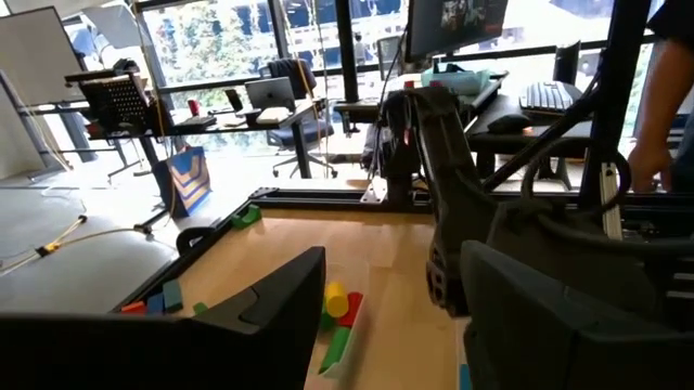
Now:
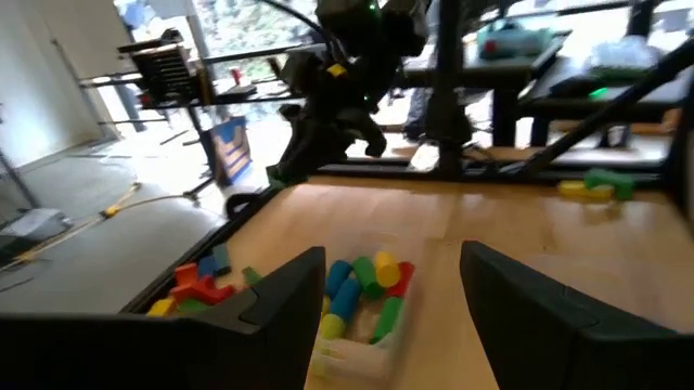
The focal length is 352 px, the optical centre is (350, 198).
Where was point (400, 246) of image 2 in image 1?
[351, 276]
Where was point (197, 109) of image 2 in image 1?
[152, 140]
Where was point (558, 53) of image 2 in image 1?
[498, 92]
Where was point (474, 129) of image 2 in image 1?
[422, 162]
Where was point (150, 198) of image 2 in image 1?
[97, 232]
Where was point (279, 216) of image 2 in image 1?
[232, 250]
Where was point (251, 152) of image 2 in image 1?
[210, 181]
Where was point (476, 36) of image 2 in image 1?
[421, 77]
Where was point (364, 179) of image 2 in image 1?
[318, 211]
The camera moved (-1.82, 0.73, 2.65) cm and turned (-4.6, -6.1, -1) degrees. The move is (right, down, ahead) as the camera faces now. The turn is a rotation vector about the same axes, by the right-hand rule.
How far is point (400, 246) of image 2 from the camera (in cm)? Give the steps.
Match in image 1: (351, 276)
Lens distortion: small
Without the rotation = (351, 276) rotated by (4.6, 6.1, 1) degrees = (387, 247)
Parallax in x = 387 - 400 = -13 px
Pixels from centre = 387 - 350 = 37 px
Depth = (focal length × move right - pixels from centre × move ahead) / parallax = (352 × (-1.82) - 37 × 2.65) / (-13) = (-640.64 - 98.05) / (-13) = -738.69 / (-13) = 56.8 cm
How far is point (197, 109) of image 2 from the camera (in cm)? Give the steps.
Match in image 1: (152, 140)
Lens distortion: small
Without the rotation = (152, 140) rotated by (4.6, 6.1, 1) degrees = (197, 111)
Parallax in y = 111 - 109 = 2 px, too small to triangulate
Depth ≈ 284.9 cm
